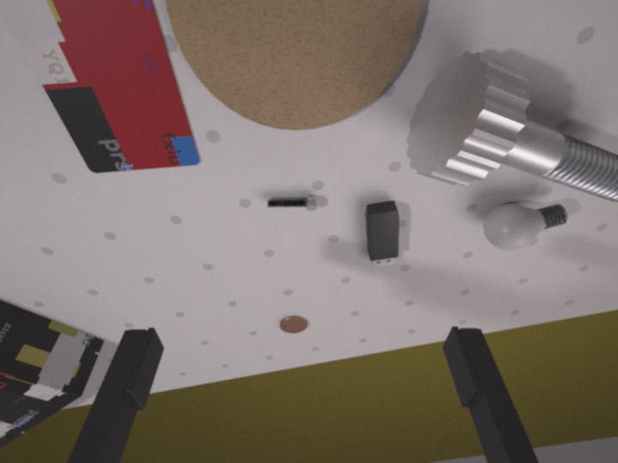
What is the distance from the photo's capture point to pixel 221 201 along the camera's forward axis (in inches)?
7.49

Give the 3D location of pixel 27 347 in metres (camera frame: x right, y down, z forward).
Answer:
(-0.184, 0.076, 0.230)

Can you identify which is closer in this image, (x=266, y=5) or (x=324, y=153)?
(x=266, y=5)

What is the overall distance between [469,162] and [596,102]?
9.1 cm

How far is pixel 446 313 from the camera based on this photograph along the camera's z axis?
27.5cm

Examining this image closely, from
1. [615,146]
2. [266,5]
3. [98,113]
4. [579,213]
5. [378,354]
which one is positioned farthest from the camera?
[378,354]

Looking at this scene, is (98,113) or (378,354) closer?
(98,113)

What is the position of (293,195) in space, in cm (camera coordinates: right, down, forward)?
(-0.9, -2.0, 19.0)

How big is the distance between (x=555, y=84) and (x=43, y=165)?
0.789ft

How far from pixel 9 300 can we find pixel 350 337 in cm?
24.3

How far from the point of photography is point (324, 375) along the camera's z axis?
87.71 inches

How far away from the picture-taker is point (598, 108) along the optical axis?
167 millimetres

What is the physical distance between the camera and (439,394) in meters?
2.529

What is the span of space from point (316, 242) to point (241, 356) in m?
0.145

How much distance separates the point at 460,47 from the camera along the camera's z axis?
14.5 centimetres

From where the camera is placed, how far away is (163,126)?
0.159 meters

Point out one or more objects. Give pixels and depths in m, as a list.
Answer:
- coin (293, 324): 0.269 m
- plug (382, 232): 0.199 m
- coaster (294, 54): 0.139 m
- bulb (520, 225): 0.185 m
- bolt (294, 203): 0.187 m
- card (107, 80): 0.145 m

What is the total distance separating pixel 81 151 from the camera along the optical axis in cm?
16.5
